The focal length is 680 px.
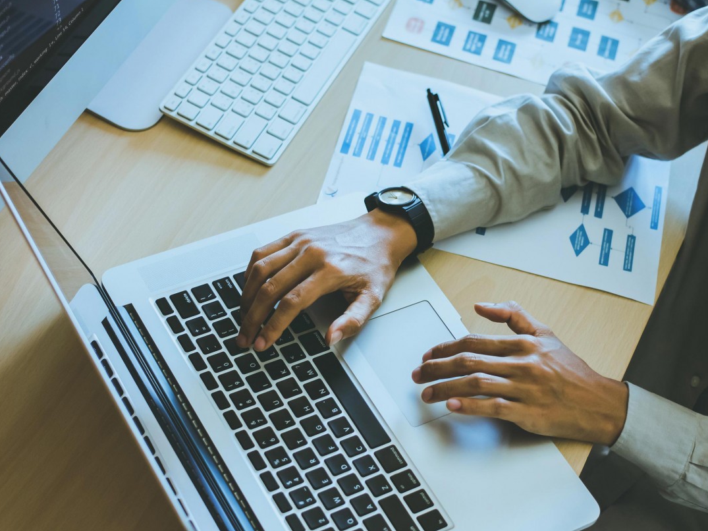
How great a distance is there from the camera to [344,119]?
878 millimetres

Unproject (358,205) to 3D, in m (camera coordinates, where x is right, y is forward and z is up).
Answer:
(0.01, 0.80, 0.07)

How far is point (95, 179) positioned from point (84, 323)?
0.30 metres

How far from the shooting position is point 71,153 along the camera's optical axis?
2.74 ft

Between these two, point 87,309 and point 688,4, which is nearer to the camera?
point 87,309

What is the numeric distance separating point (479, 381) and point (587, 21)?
67 centimetres

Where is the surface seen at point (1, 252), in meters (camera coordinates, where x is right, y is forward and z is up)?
(-0.39, 0.76, 0.01)

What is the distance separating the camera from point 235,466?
23.8 inches

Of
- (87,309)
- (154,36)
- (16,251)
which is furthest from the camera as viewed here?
(154,36)

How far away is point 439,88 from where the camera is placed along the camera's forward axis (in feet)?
3.04

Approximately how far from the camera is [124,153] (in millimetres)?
840

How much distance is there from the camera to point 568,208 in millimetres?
834

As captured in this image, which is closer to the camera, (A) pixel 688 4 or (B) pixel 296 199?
(B) pixel 296 199

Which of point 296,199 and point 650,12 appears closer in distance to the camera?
point 296,199

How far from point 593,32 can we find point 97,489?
91 cm

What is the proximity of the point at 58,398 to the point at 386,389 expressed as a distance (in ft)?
1.05

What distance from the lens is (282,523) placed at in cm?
58

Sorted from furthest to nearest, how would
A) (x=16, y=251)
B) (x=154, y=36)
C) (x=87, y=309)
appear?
(x=154, y=36) → (x=16, y=251) → (x=87, y=309)

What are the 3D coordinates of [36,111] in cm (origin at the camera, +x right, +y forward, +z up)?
(-31, 68, 15)

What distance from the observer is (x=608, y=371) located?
0.71 meters

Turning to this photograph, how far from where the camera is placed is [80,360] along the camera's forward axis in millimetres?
697

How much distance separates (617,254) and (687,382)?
28cm

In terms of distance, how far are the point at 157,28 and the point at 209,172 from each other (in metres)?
0.24
